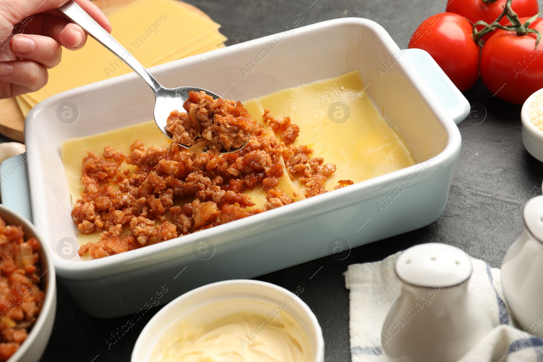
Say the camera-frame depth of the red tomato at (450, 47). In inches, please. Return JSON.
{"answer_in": 23.1}
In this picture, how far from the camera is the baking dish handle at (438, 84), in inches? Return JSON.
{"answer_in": 20.5}
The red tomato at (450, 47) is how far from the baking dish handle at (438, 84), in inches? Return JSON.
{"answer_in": 3.1}
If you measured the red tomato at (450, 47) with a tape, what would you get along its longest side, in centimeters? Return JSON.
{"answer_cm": 6.3}
